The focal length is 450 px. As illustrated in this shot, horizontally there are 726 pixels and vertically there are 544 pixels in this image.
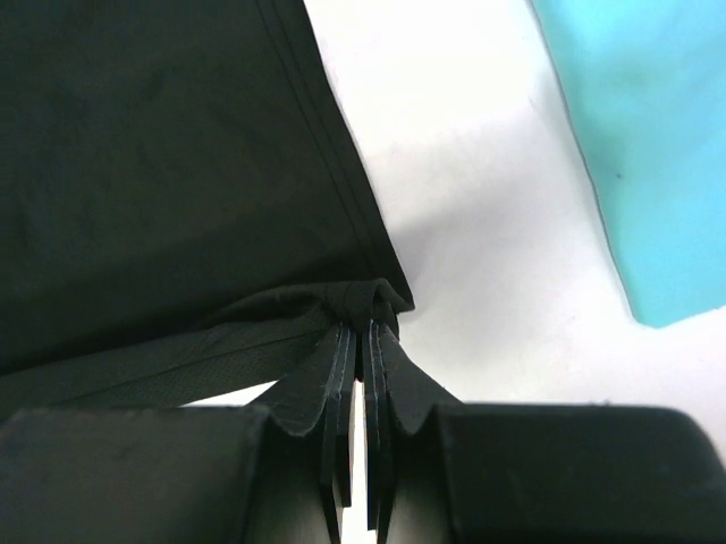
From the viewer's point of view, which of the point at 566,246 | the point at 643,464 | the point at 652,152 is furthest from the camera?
the point at 566,246

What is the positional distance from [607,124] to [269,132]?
0.159m

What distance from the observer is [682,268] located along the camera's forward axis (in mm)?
218

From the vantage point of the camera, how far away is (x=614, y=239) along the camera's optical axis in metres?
0.224

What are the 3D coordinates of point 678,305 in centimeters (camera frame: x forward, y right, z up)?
(22.4, 16.2, -1.8)

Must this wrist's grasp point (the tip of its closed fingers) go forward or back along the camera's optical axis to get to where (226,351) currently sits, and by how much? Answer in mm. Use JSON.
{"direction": "forward", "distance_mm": 69}

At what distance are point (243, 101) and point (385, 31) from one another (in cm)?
7.6

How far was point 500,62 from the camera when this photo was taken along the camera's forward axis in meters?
0.214

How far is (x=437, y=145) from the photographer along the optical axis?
0.221 meters

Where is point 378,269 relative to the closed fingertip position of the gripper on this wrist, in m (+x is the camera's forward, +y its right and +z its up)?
(0.082, 0.012, 0.019)

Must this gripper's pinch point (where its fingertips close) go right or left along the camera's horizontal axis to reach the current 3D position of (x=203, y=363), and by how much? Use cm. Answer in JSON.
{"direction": "left", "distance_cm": 7.5}

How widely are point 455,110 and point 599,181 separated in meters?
0.079

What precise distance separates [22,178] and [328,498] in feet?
0.790

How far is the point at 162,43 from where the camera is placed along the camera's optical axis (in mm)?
210

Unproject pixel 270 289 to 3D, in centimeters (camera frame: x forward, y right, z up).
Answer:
(21.6, -4.3, -0.9)

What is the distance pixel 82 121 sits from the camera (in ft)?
0.707

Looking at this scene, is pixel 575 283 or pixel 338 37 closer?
pixel 338 37

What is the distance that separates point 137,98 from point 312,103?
0.085m

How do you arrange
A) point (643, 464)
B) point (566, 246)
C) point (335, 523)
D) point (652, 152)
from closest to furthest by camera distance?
point (643, 464) → point (335, 523) → point (652, 152) → point (566, 246)

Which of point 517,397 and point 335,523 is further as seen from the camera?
point 517,397

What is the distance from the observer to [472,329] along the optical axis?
9.42 inches

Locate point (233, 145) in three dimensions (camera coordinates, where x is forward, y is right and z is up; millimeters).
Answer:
(218, -63, 61)

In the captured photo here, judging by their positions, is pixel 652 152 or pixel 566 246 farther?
pixel 566 246

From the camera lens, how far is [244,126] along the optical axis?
21.7 cm

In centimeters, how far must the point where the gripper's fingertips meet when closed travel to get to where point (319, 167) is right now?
10.2

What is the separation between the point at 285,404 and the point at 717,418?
0.930 ft

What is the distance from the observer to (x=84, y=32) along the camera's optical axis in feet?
0.684
